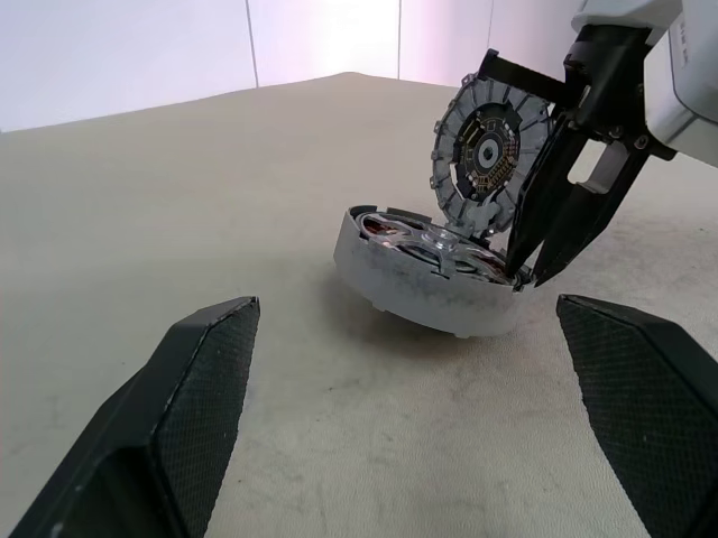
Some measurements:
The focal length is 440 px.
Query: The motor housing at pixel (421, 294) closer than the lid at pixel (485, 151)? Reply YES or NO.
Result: YES
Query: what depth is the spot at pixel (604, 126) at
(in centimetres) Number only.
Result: 17.8
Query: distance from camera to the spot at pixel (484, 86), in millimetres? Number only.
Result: 202
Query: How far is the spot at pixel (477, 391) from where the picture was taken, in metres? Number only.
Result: 0.181
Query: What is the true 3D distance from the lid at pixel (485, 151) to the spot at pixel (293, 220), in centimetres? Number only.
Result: 14.8
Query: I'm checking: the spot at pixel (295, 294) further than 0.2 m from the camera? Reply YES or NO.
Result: YES
